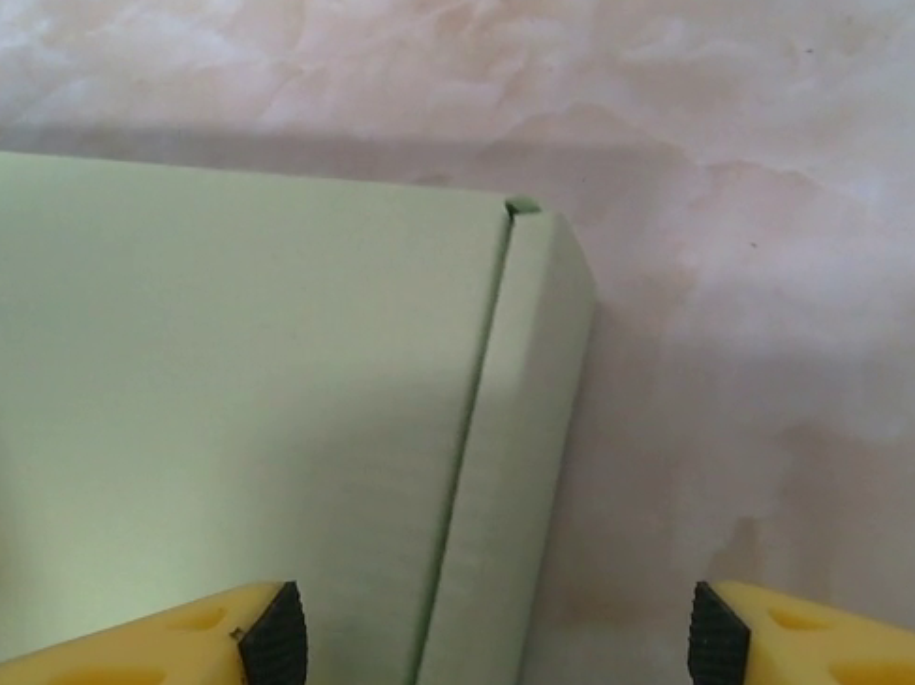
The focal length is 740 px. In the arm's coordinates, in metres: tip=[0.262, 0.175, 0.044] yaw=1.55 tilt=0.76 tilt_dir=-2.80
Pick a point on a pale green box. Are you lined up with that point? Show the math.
Pale green box: at (183, 383)
Where the gripper would land if lowered straight down: (513, 613)
Offset right in the image ≈ -0.049 m
Offset up in the image ≈ 0.033 m
Image right, in the arm's axes = (cos(yaw), sin(yaw)) = (cos(1.55), sin(1.55)) = (0.021, 1.000)
Image up, in the arm's axes = (-sin(yaw), cos(yaw)) = (-1.000, 0.021)
Move = offset right · image right + offset up · image up = -0.049 · (0.021, 1.000) + 0.033 · (-1.000, 0.021) = (-0.034, -0.048) m
Target = tip + move = (0.262, 0.175) + (-0.034, -0.048) = (0.228, 0.127) m
Distance to move = √((-0.034)² + (-0.048)²) = 0.059 m
Lined up (within 0.02 m)? 0.059 ≥ 0.02, so no
